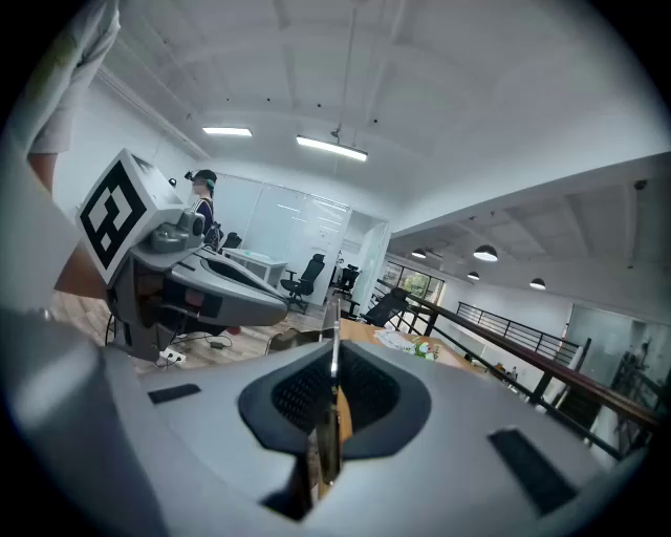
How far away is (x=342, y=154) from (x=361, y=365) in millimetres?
3749

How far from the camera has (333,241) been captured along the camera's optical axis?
3430 millimetres

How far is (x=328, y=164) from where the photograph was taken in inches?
129.70

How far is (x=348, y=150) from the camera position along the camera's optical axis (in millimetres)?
2127

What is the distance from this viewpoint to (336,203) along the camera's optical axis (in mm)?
3400

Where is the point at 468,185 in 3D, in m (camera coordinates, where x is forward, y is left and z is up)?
(1.326, -1.411, 0.878)

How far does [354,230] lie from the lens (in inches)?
180.63

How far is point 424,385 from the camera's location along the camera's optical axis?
5.2 cm

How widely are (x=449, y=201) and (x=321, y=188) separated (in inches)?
103.89

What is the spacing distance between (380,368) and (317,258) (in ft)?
10.023

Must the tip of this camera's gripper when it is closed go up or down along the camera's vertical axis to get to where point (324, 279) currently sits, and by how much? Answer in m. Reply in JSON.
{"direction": "down", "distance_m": 0.263}

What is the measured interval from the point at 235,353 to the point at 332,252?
8.597 feet

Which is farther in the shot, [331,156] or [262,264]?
[331,156]

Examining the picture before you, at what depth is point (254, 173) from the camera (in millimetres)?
3219

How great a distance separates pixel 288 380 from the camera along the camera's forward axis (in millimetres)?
61

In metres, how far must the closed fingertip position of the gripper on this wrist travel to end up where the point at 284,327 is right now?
2.251

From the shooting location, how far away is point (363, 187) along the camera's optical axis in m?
3.369

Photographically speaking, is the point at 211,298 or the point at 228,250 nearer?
the point at 211,298

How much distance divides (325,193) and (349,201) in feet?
1.899

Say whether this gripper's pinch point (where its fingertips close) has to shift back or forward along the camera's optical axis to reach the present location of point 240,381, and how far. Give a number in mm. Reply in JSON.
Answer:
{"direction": "back", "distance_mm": 57}

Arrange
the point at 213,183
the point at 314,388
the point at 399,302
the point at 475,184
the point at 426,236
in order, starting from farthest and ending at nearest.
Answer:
1. the point at 426,236
2. the point at 399,302
3. the point at 475,184
4. the point at 213,183
5. the point at 314,388

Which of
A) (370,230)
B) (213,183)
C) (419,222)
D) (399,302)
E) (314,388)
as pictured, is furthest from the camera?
(370,230)

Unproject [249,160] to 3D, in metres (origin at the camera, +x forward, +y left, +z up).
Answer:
(3.176, 2.262, 2.600)

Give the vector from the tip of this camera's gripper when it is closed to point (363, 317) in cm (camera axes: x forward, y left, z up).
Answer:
(167.9, -28.6, -56.4)

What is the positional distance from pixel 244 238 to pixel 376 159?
3371mm

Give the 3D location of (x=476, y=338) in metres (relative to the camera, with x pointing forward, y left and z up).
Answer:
(4.068, -4.689, -2.512)
